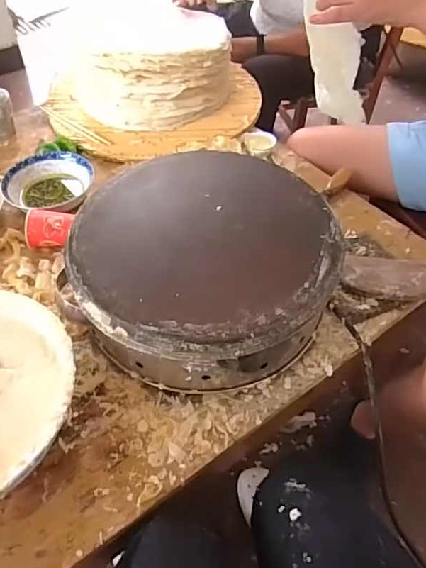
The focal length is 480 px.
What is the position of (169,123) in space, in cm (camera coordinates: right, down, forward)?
(-10.0, -36.5, 107.3)

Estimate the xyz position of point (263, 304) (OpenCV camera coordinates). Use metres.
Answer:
(0.061, 0.025, 0.588)

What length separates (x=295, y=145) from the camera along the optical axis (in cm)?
104.8

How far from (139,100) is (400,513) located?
1065 mm

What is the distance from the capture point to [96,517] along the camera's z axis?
1.882ft

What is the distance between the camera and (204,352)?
1.845 ft

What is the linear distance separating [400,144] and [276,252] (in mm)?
525

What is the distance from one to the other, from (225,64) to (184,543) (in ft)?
3.17

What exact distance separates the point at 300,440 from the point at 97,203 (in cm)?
72.1

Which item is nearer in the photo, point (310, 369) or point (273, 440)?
point (310, 369)

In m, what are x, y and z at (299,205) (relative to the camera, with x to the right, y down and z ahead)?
(0.126, -0.115, 0.695)

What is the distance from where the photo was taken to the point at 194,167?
75.1cm

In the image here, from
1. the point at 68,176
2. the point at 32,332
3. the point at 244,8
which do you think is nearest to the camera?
the point at 32,332

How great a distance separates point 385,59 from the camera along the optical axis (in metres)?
1.60

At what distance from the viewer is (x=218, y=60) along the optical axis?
1048 mm

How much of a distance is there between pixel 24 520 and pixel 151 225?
0.40 metres

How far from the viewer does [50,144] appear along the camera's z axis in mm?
1048

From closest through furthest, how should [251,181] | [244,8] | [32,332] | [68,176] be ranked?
[32,332], [251,181], [68,176], [244,8]

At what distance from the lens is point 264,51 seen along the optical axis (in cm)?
139.0

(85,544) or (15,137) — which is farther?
(15,137)

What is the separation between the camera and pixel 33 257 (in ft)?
2.78

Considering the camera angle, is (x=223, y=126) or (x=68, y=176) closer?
(x=68, y=176)

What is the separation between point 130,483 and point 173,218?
1.151ft
